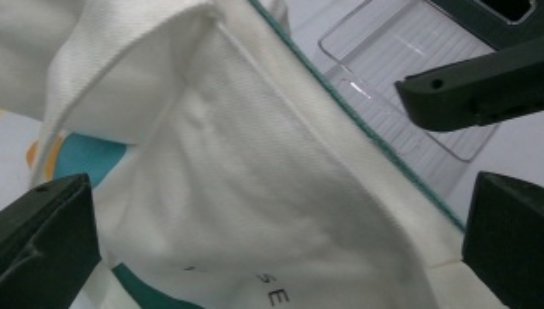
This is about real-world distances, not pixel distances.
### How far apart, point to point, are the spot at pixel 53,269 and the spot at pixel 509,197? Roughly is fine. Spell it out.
nine centimetres

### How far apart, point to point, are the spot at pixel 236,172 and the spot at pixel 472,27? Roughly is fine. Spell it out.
forty-seven centimetres

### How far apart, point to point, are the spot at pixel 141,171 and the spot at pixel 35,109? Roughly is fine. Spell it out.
eight centimetres

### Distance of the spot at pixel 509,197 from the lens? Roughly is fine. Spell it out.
eight centimetres

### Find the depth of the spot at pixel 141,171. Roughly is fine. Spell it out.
sixteen centimetres

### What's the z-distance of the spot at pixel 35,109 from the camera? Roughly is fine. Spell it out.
eighteen centimetres

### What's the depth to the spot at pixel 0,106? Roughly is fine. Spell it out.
eighteen centimetres

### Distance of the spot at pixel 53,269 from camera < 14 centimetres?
yes

